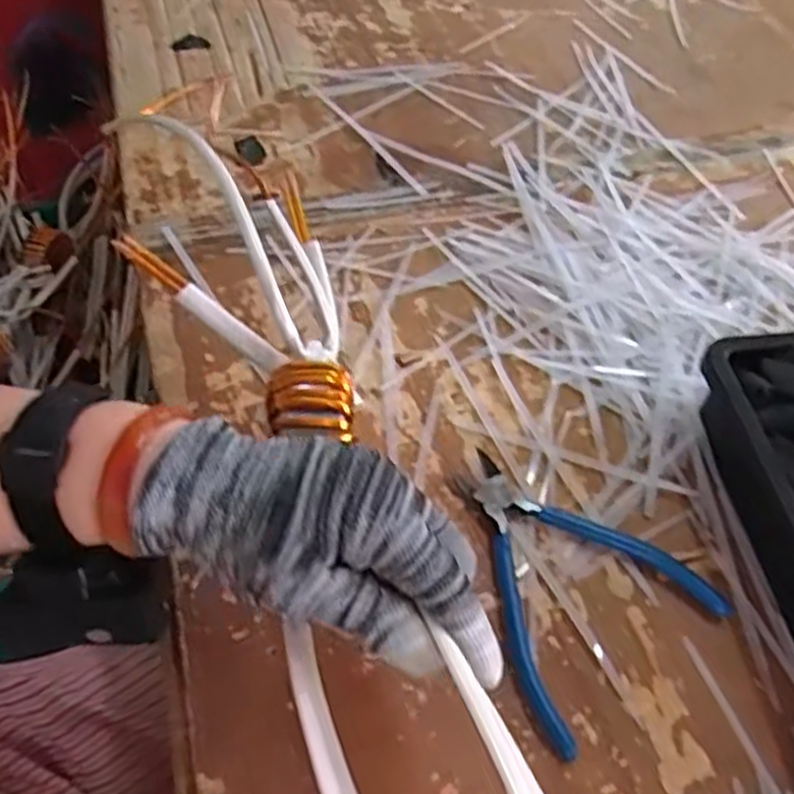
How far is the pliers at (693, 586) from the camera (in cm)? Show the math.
Edge pixels: (479, 451), (572, 760)
True size across the view ≈ 17.2 cm
Apparent size = sqrt((572 - 479)^2 + (760 - 451)^2) = 323 px
Focal length ≈ 780 px
Distance from the camera = focal length * true size / apparent size = 780 * 17.2 / 323 = 41.5 cm
